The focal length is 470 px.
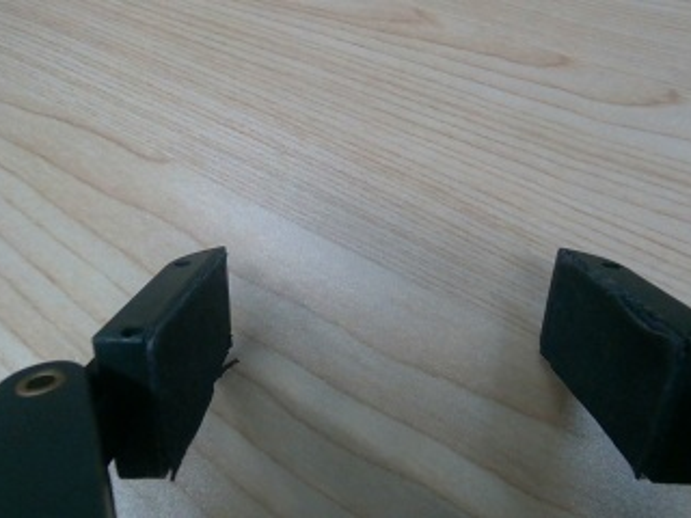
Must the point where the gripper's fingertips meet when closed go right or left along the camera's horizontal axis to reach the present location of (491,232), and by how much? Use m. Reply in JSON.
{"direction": "right", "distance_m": 0.030}

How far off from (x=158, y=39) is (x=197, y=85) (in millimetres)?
30

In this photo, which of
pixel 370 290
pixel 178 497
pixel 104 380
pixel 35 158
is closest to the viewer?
pixel 104 380

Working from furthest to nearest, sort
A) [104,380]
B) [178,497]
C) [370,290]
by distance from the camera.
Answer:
[370,290], [178,497], [104,380]

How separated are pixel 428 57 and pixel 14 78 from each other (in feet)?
0.459

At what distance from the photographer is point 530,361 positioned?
0.342ft

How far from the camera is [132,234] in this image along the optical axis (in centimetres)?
12.4

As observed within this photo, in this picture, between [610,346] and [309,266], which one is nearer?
[610,346]

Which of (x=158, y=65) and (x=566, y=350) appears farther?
(x=158, y=65)

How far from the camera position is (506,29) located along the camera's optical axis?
0.160 meters

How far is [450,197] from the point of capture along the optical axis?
127 millimetres

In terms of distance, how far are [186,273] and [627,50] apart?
0.512 ft

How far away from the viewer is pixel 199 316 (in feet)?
0.261

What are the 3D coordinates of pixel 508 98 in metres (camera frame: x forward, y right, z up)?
(0.144, 0.050, 0.049)

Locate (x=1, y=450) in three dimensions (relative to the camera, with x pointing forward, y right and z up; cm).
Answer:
(5.0, -3.8, -2.1)

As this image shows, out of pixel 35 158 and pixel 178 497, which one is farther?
pixel 35 158

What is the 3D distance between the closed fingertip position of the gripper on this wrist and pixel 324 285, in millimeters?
13

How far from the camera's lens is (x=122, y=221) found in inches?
4.95

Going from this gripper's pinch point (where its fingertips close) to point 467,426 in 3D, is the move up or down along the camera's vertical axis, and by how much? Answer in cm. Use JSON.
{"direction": "down", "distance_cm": 2.6}

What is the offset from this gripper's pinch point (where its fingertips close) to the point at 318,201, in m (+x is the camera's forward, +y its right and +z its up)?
(0.015, -0.015, 0.024)

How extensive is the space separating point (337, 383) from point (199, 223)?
0.186 ft

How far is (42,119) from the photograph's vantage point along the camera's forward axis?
146 millimetres

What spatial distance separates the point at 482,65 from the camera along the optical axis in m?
0.152

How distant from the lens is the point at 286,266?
0.118 metres

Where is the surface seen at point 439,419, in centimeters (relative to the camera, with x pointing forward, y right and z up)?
(9.9, 2.0, -3.4)

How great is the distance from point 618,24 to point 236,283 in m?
0.154
